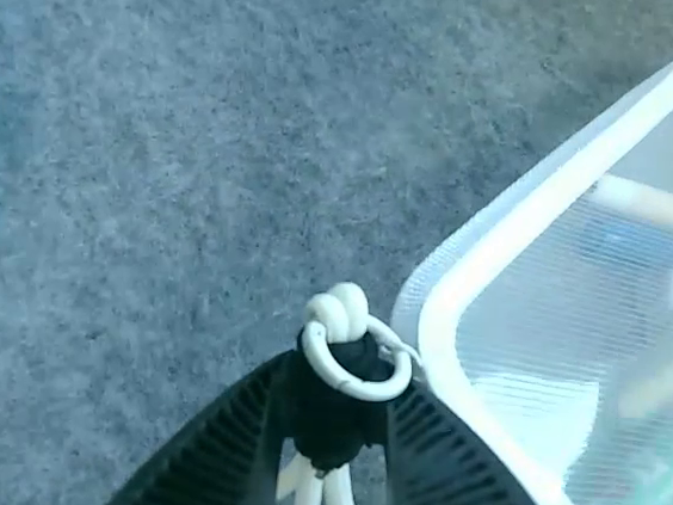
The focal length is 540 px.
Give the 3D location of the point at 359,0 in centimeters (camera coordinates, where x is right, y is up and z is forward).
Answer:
(1.2, 12.8, 27.8)

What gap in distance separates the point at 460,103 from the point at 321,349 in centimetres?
18.6

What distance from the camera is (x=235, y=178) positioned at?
0.728 ft

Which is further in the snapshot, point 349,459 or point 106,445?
point 106,445

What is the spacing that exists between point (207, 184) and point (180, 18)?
8.9 cm

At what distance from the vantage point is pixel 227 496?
84 millimetres

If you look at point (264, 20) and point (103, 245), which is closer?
point (103, 245)

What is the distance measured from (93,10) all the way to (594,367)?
26.3 centimetres

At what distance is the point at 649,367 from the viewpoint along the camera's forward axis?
0.696 feet

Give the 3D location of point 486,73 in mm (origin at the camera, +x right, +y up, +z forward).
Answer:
(75, 90, 270)

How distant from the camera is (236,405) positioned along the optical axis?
104 millimetres

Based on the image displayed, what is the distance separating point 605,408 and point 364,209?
12.3cm

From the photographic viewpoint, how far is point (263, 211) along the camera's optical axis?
8.55 inches

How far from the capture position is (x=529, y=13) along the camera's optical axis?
29.5cm

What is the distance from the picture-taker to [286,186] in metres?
0.224

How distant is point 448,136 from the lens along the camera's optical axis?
249 millimetres

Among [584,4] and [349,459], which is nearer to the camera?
[349,459]

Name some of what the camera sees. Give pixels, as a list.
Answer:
- soft clear plastic pouch (637, 325)
